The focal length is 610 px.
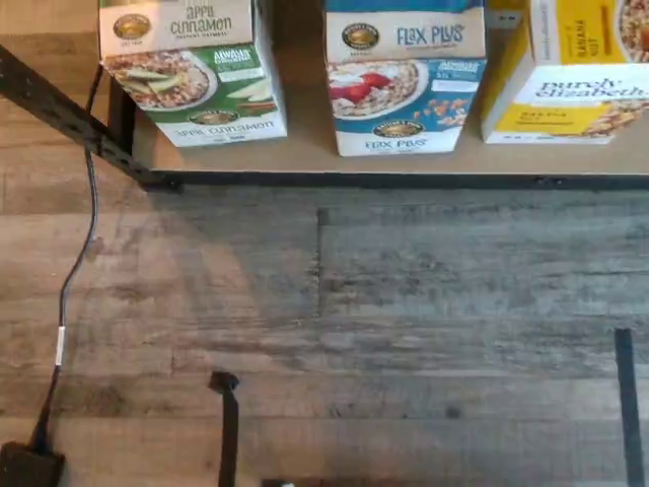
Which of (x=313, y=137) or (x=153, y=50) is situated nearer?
(x=153, y=50)

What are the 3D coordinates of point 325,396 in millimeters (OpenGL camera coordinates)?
(-10, -166, -717)

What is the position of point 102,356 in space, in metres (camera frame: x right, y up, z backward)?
(-0.278, -0.123, -0.743)

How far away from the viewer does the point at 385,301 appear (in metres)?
0.72

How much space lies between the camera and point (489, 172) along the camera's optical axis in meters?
0.66

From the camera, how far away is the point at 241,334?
0.73 meters

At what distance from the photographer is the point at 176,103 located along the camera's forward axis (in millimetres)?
562

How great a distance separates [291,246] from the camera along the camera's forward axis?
74.2 cm

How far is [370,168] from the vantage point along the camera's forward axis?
0.67m

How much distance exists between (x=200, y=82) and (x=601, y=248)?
1.600ft

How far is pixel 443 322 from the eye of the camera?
28.24 inches

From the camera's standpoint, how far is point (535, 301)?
2.341 feet

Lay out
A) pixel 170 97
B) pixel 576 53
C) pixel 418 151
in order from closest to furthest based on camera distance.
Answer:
pixel 576 53
pixel 170 97
pixel 418 151

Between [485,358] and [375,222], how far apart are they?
204 millimetres

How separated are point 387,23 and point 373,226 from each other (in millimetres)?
296

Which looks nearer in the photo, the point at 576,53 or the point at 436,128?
the point at 576,53

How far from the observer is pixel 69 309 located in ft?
2.47

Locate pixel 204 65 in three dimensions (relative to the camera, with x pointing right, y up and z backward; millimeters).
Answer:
(-104, 153, -496)

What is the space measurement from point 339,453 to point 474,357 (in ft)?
0.63

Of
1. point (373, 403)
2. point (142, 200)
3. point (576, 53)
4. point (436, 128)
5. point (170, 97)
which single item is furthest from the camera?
point (142, 200)

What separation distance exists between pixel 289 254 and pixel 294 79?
0.20m

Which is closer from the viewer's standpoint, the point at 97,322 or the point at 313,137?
the point at 313,137

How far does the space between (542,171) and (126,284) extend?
50.2 cm
